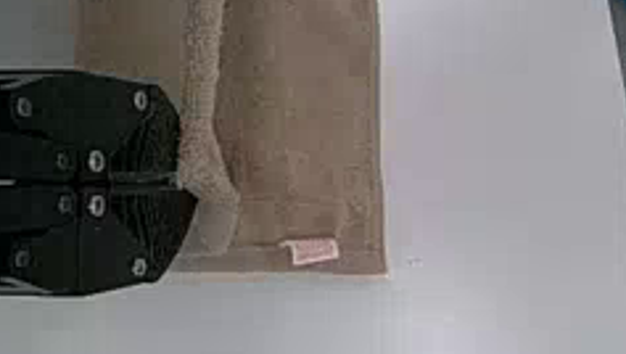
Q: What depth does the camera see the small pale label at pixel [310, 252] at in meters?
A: 0.304 m
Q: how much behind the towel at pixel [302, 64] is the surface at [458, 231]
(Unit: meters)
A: 0.061 m
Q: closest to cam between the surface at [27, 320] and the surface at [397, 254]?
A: The surface at [27, 320]
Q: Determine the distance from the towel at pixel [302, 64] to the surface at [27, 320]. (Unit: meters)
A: 0.187 m
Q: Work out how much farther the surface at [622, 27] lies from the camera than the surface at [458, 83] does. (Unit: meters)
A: 1.515 m
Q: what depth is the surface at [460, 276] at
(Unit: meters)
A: 0.388 m
